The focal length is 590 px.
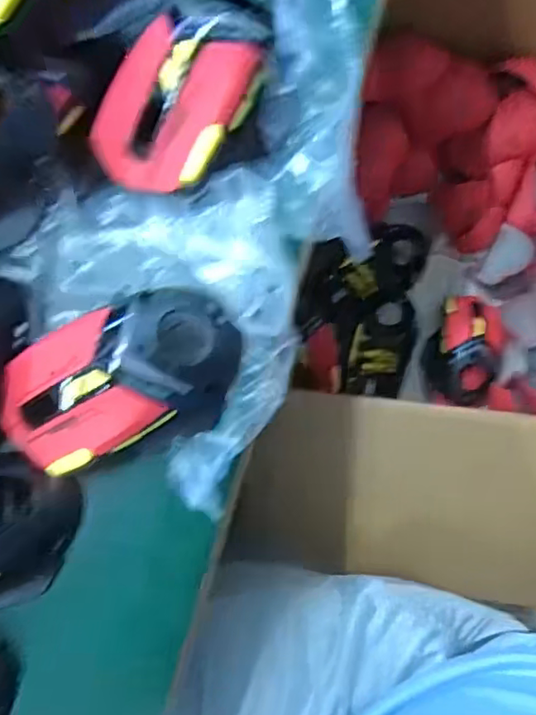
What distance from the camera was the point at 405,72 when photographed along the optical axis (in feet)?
1.93

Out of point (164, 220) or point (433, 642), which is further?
point (433, 642)

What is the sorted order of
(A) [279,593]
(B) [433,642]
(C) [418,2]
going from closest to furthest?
(B) [433,642] → (A) [279,593] → (C) [418,2]

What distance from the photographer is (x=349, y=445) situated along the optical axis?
0.44 metres

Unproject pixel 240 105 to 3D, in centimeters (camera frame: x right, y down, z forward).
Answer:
(-1.2, -11.3, 29.3)

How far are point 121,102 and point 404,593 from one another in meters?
0.34

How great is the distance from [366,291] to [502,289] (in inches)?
5.67

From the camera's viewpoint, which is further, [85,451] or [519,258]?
[519,258]

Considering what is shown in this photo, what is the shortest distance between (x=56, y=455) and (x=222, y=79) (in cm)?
18.9

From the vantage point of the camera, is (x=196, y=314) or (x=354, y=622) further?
(x=354, y=622)

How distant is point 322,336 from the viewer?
56.6 centimetres

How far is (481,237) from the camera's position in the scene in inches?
24.29

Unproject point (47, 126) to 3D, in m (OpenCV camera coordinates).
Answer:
(-0.098, -0.100, 0.286)

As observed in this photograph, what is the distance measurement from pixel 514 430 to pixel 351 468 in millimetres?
124

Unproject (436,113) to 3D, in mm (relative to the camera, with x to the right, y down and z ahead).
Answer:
(166, -233, 612)

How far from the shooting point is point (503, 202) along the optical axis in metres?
0.60

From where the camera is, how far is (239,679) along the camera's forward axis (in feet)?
1.20

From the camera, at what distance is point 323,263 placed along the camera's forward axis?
620mm

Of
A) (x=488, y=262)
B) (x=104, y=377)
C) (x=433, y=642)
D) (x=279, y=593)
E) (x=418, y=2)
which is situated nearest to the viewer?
(x=104, y=377)

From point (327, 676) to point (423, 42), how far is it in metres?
0.55

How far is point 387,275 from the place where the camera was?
62.2 centimetres

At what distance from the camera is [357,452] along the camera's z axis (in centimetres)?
44.5

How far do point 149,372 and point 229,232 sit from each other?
7.8 cm
